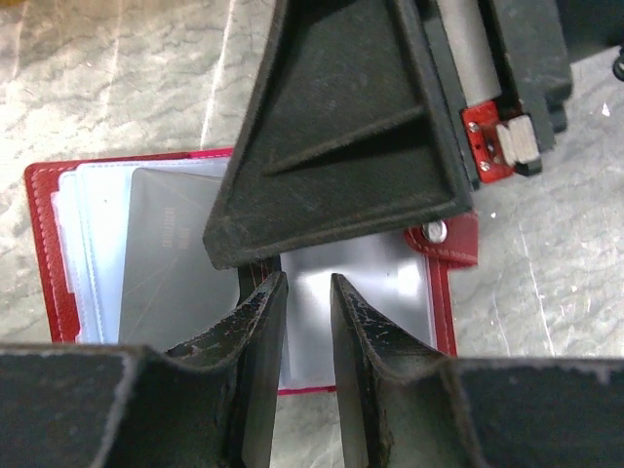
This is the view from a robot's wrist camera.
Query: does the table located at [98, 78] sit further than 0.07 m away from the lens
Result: yes
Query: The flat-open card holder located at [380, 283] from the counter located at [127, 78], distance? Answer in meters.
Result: approx. 0.133 m
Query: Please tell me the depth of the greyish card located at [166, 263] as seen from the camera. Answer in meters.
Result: approx. 0.150 m
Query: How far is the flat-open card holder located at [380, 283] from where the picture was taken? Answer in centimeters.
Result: approx. 16.6 cm
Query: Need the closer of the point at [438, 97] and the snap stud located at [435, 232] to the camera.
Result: the point at [438, 97]
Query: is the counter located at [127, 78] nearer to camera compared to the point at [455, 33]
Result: no
